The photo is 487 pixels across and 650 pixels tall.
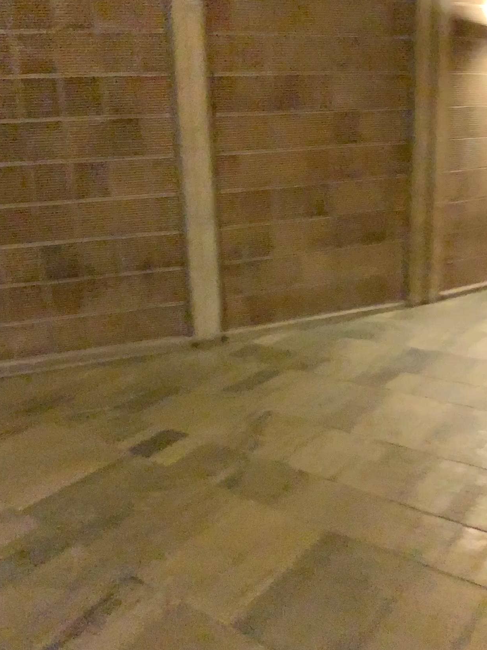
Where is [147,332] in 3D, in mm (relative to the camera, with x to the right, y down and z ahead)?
(-689, 56, 4501)

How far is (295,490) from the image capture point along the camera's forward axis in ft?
8.59

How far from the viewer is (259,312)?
15.9 ft

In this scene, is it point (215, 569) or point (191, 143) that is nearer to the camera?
point (215, 569)

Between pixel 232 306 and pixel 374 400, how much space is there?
1.61 m

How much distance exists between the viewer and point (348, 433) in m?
3.10

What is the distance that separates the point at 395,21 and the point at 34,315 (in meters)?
3.44

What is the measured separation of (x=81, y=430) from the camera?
129 inches

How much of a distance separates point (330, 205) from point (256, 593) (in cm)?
346

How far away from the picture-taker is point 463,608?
6.34ft

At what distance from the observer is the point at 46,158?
3.97 meters

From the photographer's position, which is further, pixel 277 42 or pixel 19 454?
pixel 277 42

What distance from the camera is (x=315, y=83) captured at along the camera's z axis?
4.61m

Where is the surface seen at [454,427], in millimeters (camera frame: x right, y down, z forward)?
(1031, 500, 3105)

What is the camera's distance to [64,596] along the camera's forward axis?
2.04 meters

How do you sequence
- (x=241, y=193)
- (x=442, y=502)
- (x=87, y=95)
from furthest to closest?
(x=241, y=193)
(x=87, y=95)
(x=442, y=502)

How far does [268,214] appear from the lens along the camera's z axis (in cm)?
469

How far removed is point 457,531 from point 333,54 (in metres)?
3.58

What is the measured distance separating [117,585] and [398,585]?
911 mm

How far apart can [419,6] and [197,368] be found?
3274 mm

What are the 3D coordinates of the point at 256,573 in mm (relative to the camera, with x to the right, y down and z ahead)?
(43, 824, 2117)

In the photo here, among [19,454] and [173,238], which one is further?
[173,238]

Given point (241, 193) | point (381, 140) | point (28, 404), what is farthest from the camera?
point (381, 140)
